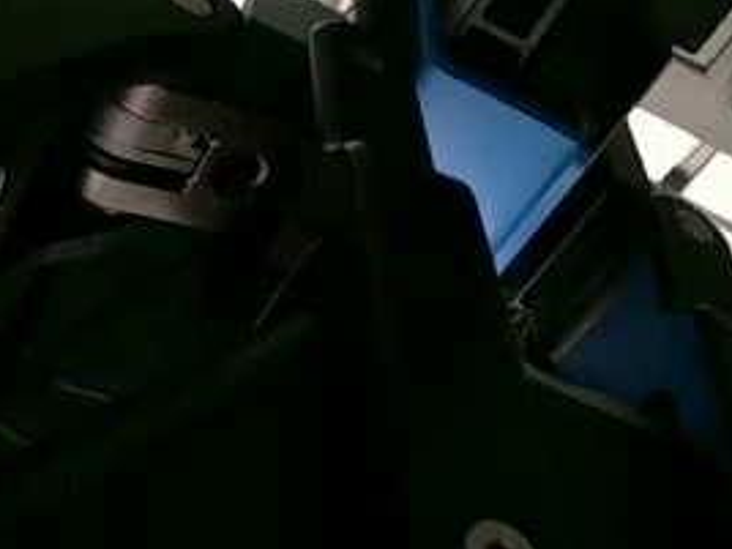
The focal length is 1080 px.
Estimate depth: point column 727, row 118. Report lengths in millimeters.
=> 308 mm
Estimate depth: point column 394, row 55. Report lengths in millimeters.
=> 119 mm
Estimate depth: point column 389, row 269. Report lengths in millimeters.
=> 86 mm
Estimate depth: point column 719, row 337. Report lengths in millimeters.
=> 101 mm
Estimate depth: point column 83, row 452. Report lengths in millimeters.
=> 71 mm
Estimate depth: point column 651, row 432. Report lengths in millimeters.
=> 95 mm
